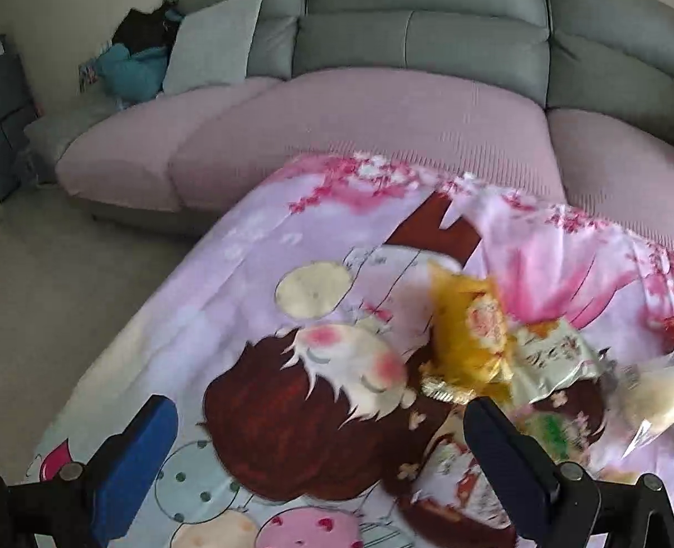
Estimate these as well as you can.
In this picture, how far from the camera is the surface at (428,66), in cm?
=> approx. 77.1 cm
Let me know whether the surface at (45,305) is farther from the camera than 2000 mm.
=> no
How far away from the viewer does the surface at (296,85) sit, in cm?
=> approx. 77.3 cm
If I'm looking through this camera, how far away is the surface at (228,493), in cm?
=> approx. 17.3 cm
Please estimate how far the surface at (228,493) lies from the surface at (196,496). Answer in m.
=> approx. 0.022 m
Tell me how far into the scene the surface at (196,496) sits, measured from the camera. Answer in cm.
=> approx. 17.0 cm
